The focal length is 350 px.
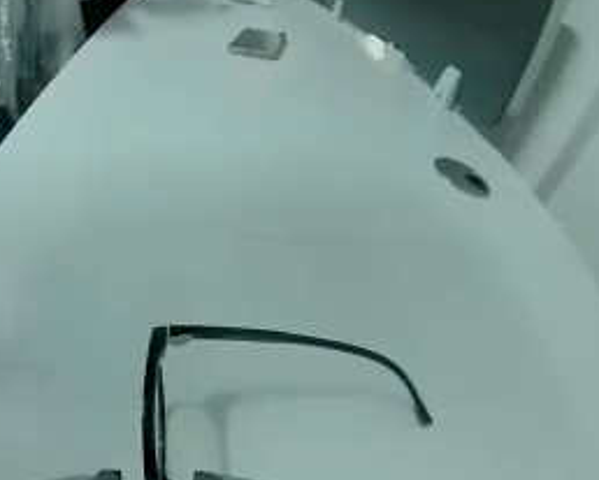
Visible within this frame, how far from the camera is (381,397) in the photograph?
18.2 cm

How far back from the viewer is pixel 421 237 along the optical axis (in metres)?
0.292

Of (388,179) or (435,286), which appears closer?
(435,286)

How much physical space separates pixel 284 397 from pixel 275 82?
0.412 m

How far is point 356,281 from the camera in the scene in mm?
236

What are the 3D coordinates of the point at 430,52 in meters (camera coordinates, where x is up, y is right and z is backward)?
(0.306, 0.230, -0.593)

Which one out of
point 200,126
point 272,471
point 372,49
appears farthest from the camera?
point 372,49

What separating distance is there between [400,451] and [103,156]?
301mm

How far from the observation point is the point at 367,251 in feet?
0.858

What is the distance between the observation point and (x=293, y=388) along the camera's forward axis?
0.170 metres

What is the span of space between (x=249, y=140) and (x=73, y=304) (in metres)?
0.229

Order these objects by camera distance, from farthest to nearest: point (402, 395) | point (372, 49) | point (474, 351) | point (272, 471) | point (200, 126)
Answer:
1. point (372, 49)
2. point (200, 126)
3. point (474, 351)
4. point (402, 395)
5. point (272, 471)

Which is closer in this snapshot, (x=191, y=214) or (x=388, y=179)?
(x=191, y=214)

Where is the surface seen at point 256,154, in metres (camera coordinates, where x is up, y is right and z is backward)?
(0.077, -0.036, -0.320)

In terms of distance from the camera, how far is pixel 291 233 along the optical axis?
25.3 cm

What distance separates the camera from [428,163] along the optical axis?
392 millimetres

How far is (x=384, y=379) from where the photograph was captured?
0.191m

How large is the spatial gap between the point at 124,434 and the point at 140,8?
3.148 feet

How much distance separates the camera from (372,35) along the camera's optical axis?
2.542 feet

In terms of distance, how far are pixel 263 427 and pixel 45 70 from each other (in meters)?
0.782

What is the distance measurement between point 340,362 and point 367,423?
0.035 m

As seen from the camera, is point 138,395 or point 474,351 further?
point 474,351

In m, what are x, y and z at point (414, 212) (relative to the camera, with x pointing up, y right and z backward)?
(0.024, 0.096, -0.315)
